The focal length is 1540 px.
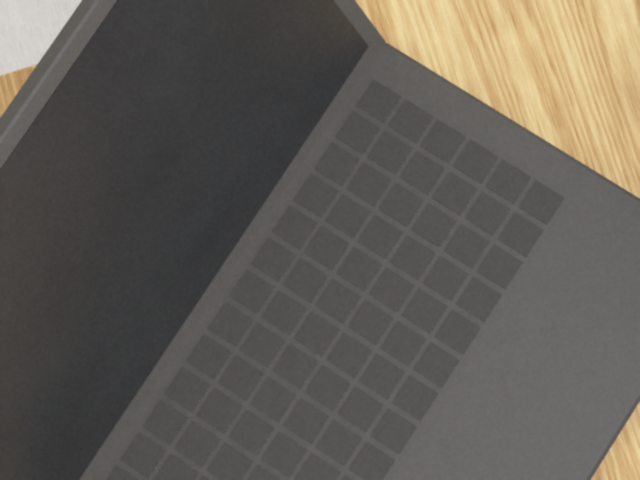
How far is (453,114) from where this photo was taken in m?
0.76

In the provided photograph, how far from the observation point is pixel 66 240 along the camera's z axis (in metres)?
0.65

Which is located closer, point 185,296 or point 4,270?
point 4,270

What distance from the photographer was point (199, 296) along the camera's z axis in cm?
74.6

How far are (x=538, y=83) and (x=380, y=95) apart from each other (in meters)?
0.08

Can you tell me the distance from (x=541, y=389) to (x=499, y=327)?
36 mm

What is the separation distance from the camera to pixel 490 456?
736 mm

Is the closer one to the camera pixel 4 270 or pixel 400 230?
pixel 4 270

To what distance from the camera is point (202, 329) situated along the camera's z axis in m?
0.75

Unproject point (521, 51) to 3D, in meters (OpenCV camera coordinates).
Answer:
(0.102, -0.095, 0.779)

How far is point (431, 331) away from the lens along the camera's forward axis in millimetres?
746

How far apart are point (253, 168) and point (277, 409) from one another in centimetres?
11.7

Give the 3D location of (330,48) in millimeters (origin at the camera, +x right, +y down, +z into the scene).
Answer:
(5, -92, 739)

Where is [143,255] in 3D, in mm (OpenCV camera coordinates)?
(-80, 7, 698)

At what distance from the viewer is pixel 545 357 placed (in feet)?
2.43

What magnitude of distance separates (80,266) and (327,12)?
17.0 centimetres

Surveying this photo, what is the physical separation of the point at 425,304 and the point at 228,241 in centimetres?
10.0

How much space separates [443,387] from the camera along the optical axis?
0.74 meters

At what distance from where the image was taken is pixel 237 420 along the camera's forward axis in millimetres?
746

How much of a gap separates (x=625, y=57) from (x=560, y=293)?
127 millimetres

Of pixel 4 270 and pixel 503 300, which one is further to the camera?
pixel 503 300
